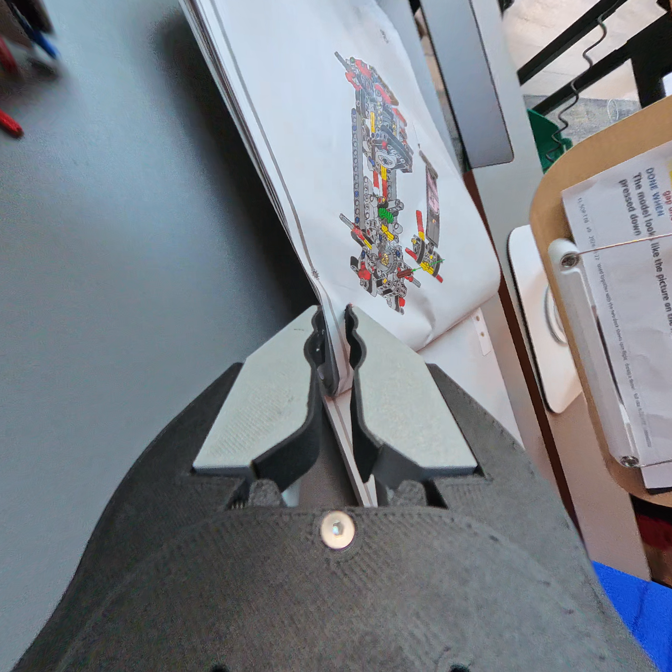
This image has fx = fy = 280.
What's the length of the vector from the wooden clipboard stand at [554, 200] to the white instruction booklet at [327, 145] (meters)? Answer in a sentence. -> The estimated distance from the white instruction booklet at [327, 145] to the wooden clipboard stand at [554, 200] is 0.187 m.
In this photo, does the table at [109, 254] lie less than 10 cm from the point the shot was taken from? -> No
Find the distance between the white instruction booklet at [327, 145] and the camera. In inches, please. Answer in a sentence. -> From the viewpoint of this photo, the white instruction booklet at [327, 145] is 6.2 in away.
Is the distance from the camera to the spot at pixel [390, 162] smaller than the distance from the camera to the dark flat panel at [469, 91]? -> Yes
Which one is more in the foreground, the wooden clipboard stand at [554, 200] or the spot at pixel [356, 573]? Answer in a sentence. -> The wooden clipboard stand at [554, 200] and the spot at pixel [356, 573] differ in depth, and the closer of them is the spot at pixel [356, 573].
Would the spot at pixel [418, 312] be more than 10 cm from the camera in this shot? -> Yes
